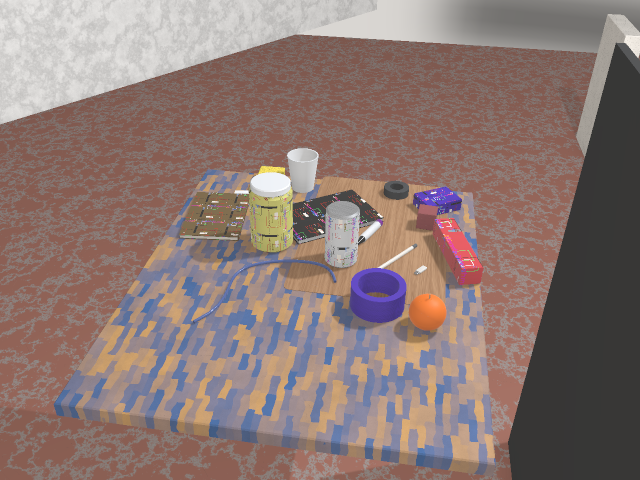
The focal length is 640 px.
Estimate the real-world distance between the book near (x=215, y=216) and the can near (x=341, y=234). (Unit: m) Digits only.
0.34
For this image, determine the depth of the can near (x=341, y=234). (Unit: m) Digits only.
1.24
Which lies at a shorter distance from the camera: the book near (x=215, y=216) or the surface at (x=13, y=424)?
book near (x=215, y=216)
